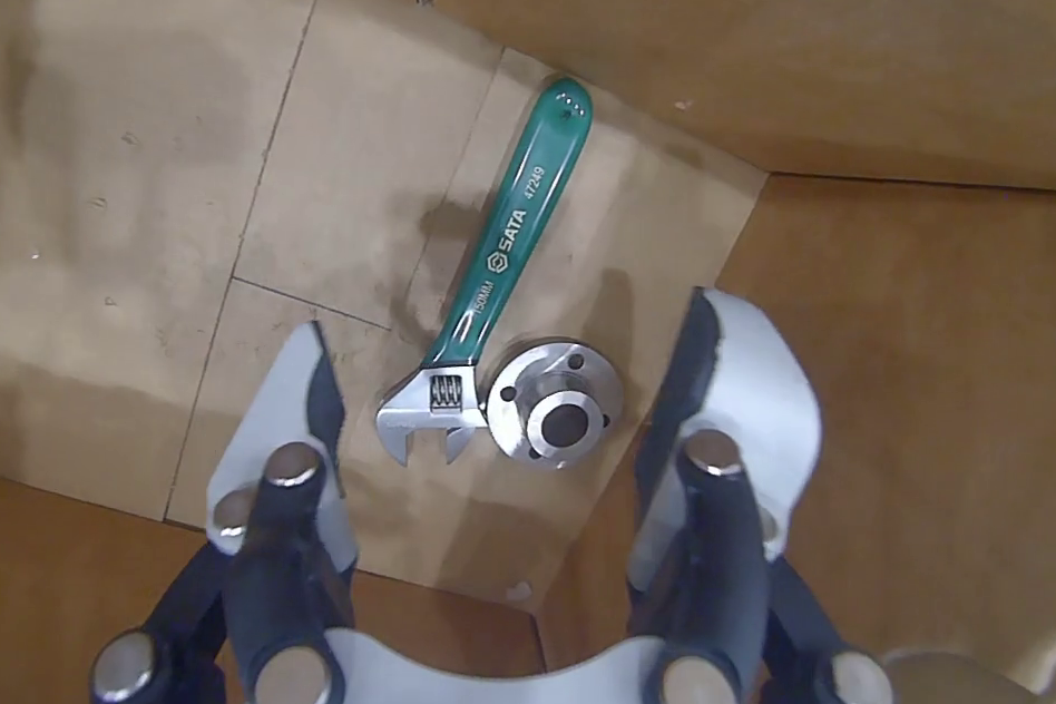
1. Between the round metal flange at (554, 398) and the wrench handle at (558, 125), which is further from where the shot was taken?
round metal flange
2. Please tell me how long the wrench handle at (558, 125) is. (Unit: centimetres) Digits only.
11.1
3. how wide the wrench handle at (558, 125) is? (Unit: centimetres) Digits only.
2.0
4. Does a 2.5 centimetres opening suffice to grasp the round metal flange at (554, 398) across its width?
no
